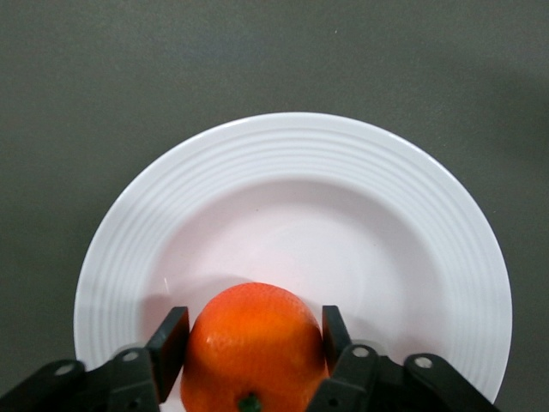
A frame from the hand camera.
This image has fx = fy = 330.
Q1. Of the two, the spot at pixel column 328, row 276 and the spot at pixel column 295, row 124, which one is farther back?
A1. the spot at pixel column 328, row 276

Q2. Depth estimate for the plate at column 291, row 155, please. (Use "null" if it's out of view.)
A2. ~6.5 inches

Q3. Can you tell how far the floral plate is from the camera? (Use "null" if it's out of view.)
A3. null

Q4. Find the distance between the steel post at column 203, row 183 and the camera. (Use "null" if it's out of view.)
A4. null

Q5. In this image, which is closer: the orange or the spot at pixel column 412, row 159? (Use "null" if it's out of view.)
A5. the orange

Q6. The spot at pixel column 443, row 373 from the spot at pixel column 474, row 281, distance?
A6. ~3.7 inches

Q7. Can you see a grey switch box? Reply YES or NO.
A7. NO

